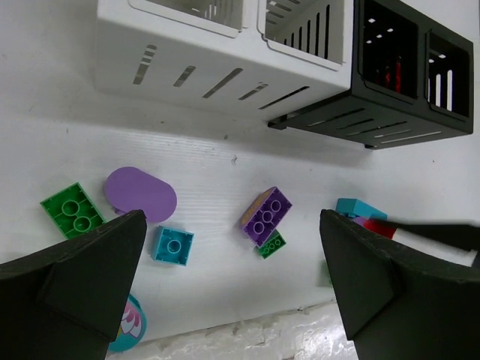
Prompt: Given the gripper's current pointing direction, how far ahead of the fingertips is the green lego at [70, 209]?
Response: About 0.056 meters

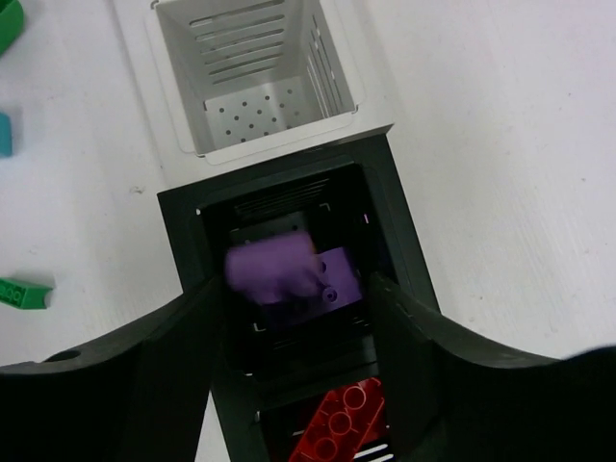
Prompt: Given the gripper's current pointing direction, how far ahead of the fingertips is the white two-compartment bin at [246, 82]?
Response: About 0.174 meters

